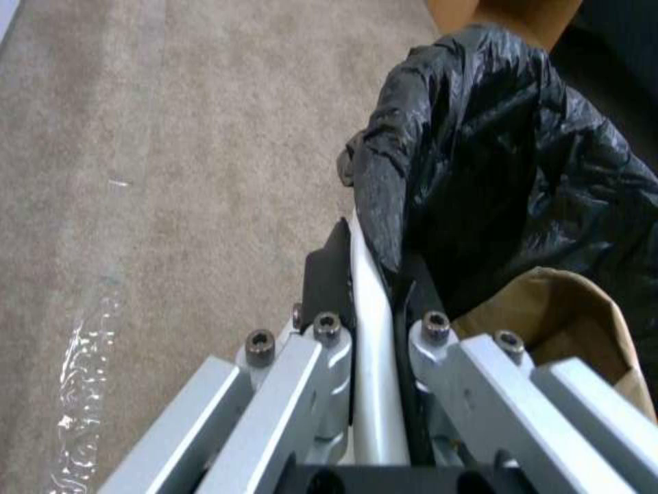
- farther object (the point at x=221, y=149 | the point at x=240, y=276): the point at x=221, y=149
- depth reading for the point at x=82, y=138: 53.9 centimeters
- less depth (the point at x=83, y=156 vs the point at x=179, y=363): the point at x=179, y=363
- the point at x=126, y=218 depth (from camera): 50.0 centimeters
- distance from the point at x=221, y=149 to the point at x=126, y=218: 18.9 centimeters
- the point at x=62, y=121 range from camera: 54.3 centimeters
